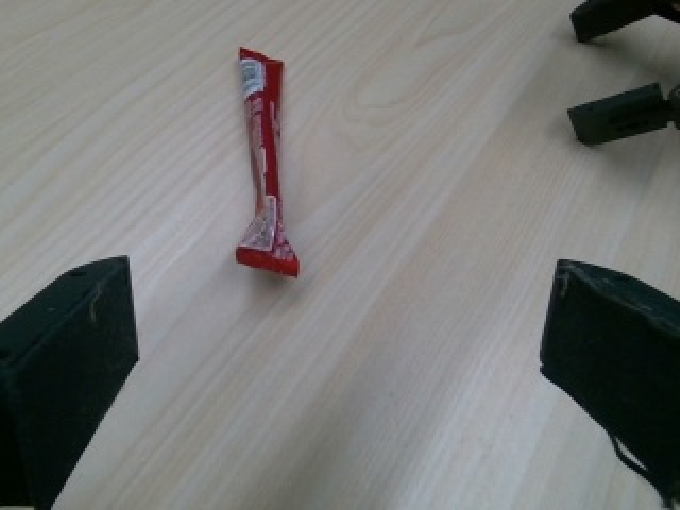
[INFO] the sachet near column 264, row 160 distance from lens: 20 centimetres
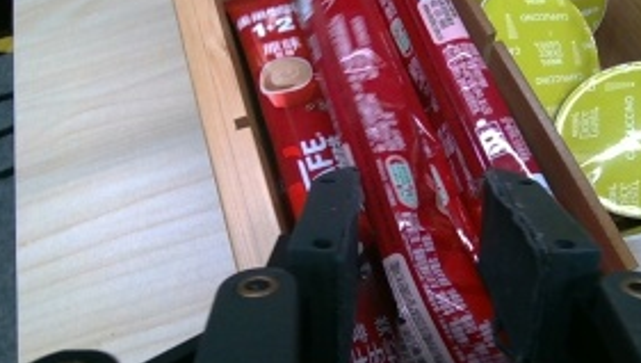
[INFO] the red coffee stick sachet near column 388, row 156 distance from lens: 12 centimetres
